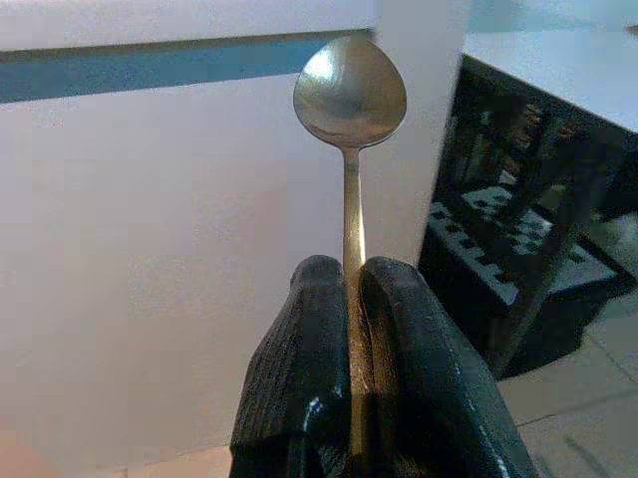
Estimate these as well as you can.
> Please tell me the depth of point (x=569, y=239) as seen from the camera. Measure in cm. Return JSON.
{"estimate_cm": 48.3}
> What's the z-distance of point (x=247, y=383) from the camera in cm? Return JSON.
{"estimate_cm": 6.7}
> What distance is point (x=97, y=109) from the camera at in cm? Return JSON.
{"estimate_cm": 38.0}
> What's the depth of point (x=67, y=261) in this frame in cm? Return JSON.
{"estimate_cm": 49.0}
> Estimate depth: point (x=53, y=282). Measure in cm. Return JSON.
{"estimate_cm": 50.6}
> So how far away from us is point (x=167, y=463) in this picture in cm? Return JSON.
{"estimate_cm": 83.4}
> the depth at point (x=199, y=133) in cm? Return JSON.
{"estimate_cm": 41.9}
